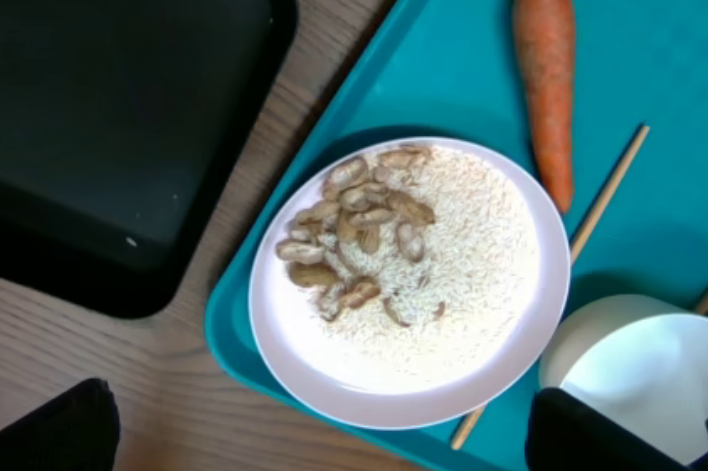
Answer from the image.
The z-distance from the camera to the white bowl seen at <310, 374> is 0.331 meters.
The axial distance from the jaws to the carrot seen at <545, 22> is 0.205 meters.
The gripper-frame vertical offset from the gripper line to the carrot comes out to 0.040 meters up.
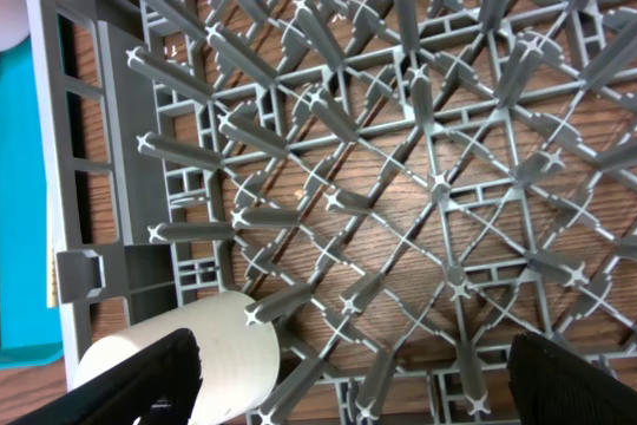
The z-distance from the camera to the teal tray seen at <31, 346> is 0.338 meters.
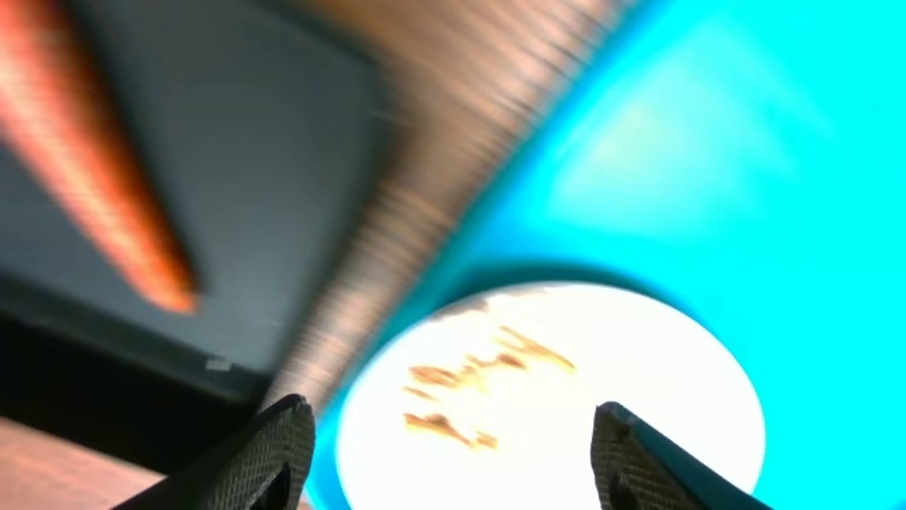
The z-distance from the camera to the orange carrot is 0.150 meters.
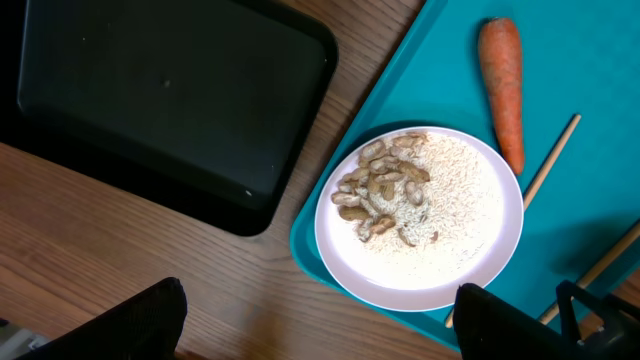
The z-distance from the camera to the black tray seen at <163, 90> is 0.285 meters.
